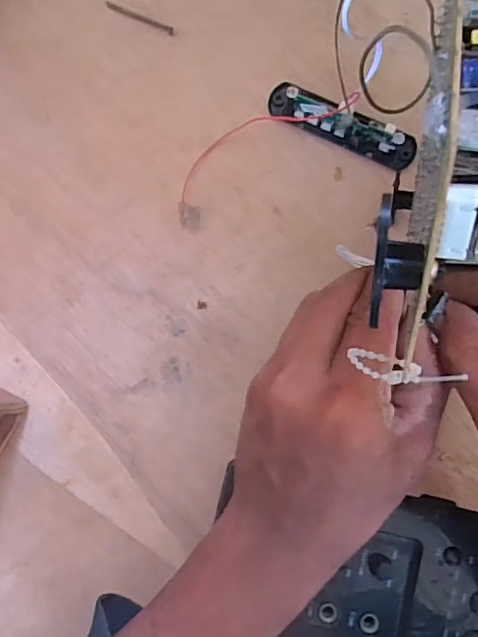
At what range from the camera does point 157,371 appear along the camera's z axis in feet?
1.110

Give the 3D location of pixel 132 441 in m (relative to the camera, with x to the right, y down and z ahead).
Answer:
(-0.069, 0.080, 0.332)

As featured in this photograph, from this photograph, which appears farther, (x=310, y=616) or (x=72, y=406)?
(x=72, y=406)

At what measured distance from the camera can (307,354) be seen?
8.32 inches

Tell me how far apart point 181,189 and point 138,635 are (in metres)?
0.263

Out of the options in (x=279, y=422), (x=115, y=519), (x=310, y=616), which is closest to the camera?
(x=279, y=422)

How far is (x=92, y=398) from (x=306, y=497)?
0.178 m

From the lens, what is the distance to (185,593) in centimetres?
23.9

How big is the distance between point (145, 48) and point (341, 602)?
373 mm

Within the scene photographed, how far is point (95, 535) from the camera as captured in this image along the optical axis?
32.1cm

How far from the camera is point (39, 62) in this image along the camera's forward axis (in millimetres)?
368

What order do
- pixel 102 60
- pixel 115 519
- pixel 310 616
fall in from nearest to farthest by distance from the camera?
pixel 310 616, pixel 115 519, pixel 102 60

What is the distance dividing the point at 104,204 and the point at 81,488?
0.614ft

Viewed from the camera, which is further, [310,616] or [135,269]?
[135,269]

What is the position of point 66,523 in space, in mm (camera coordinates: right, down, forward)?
(-109, 130, 322)

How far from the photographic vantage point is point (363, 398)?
0.631 feet

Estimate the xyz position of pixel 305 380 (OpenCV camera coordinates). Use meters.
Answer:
(0.026, 0.025, 0.205)

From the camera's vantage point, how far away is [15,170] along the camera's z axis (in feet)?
1.165

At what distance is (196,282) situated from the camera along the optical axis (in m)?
0.345

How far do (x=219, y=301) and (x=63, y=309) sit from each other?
103 mm

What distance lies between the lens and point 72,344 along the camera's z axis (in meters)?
0.340

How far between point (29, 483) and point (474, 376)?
10.69 inches

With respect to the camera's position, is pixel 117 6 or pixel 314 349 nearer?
pixel 314 349
